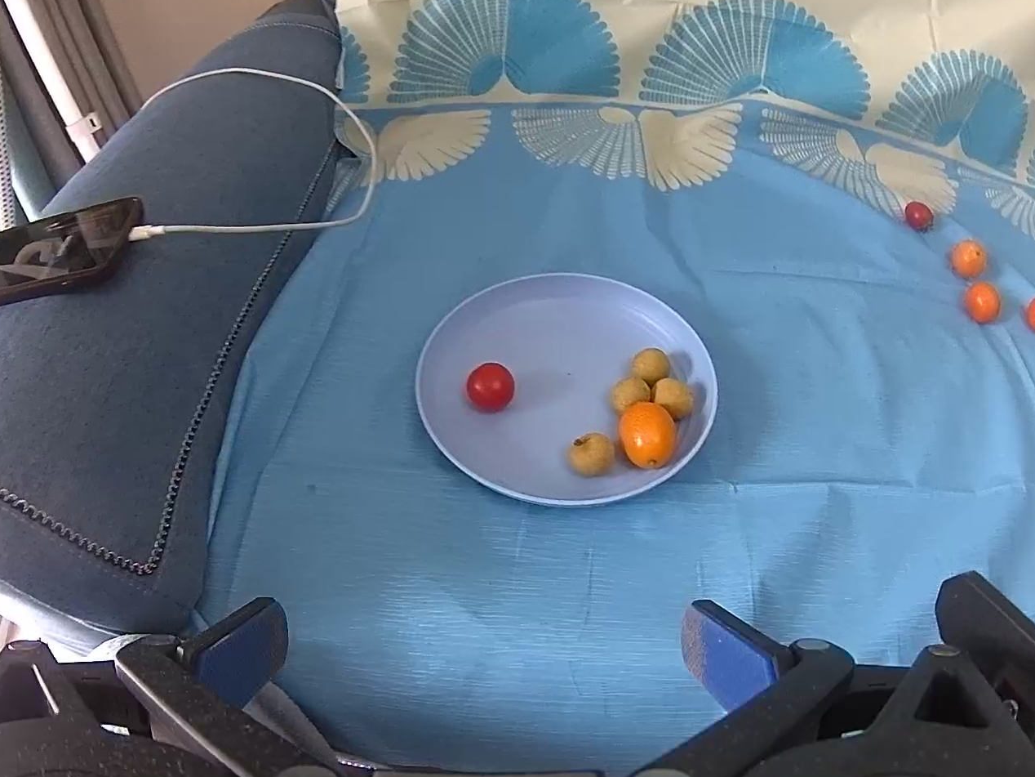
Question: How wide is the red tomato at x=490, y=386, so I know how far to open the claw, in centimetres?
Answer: 3.2 cm

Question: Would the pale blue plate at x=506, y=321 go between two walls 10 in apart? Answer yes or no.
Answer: yes

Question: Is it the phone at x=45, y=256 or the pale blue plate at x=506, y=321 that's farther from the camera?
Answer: the pale blue plate

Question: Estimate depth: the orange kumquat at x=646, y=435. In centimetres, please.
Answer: 34.1 cm

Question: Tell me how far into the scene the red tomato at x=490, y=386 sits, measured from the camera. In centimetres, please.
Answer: 37.5 cm

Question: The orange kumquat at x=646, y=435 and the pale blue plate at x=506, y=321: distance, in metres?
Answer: 0.140 m

